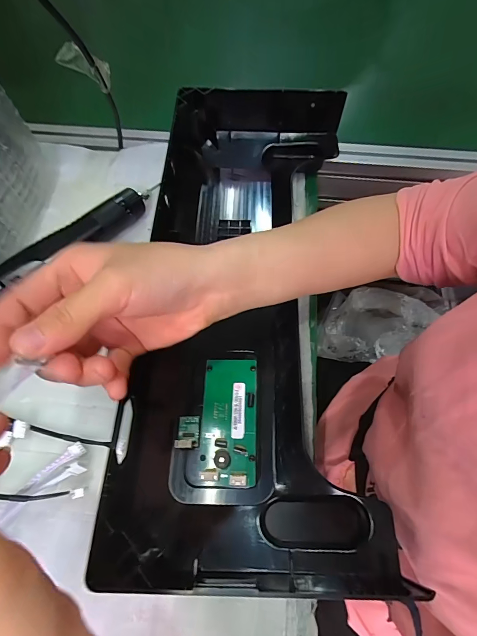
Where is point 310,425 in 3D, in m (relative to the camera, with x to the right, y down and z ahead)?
(0.066, 0.097, 0.296)

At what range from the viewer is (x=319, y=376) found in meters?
0.474

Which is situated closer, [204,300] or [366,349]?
[204,300]

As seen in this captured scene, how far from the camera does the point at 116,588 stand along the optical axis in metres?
0.184

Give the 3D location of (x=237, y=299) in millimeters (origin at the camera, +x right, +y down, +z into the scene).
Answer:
(0, -11, 229)

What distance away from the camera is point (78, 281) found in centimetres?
19.6

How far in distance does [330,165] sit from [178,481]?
0.435 metres

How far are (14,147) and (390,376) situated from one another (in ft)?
1.739

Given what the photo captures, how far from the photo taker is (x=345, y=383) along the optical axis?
46.2 cm

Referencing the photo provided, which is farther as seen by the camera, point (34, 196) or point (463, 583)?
point (34, 196)

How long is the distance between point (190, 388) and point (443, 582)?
225 millimetres

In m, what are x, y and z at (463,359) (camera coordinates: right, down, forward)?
(0.147, 0.028, 0.214)

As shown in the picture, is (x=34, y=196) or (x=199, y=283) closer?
(x=199, y=283)

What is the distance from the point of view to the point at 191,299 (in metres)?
0.203

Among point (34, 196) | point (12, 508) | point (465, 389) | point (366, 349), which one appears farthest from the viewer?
point (366, 349)

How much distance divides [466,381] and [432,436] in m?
0.046

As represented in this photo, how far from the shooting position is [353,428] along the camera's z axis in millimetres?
380

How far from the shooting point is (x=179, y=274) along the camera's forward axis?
19.3cm

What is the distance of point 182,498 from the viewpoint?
26.4cm

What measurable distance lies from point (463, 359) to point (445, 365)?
1.4 cm

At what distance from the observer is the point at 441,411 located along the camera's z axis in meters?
0.220

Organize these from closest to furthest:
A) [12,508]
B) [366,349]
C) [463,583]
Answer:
[463,583], [12,508], [366,349]

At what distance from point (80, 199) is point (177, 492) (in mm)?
382
